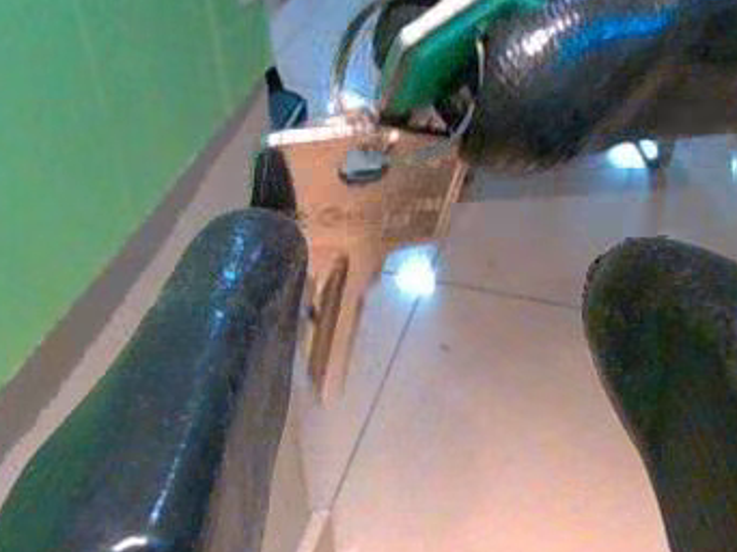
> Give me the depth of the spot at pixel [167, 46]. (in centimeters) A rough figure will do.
48 centimeters.
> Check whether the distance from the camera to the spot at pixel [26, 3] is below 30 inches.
Yes.
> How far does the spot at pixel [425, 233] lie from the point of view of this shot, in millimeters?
117 millimeters.
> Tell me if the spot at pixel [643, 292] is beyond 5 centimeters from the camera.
Yes.
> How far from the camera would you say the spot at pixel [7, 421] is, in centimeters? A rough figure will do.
42 centimeters.
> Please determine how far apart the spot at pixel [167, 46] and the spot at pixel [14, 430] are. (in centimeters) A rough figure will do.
21 centimeters.
